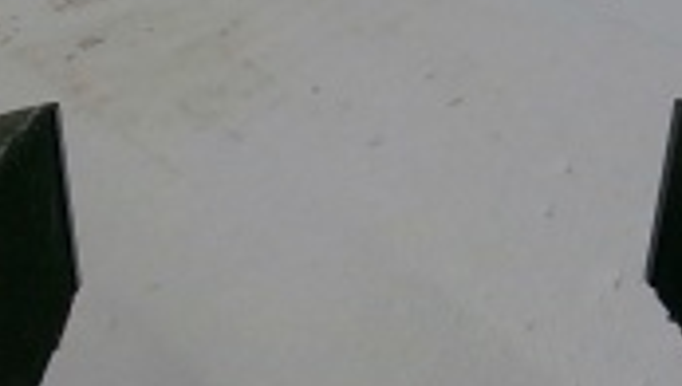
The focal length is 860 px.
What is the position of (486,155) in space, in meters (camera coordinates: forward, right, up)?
(0.253, 0.042, 0.011)

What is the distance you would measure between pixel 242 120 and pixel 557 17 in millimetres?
121

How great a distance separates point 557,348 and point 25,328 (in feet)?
0.458

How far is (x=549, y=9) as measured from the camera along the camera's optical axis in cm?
31.0

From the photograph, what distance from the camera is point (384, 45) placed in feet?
0.964

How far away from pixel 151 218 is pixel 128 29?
0.097 metres

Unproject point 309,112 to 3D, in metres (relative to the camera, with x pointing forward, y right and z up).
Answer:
(0.268, -0.010, 0.025)

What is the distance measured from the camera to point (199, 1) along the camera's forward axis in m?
0.315

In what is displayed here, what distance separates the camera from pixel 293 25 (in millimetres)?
303

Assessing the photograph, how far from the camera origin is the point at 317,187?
24.4 cm

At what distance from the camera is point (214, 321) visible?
0.686 feet

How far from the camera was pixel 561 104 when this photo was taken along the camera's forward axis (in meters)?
0.272

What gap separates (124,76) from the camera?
0.281 m

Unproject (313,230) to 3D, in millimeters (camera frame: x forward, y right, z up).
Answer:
(232, -8, -10)

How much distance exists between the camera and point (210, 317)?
210 mm

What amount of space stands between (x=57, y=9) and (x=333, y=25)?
102mm

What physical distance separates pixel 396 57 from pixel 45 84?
0.116 metres
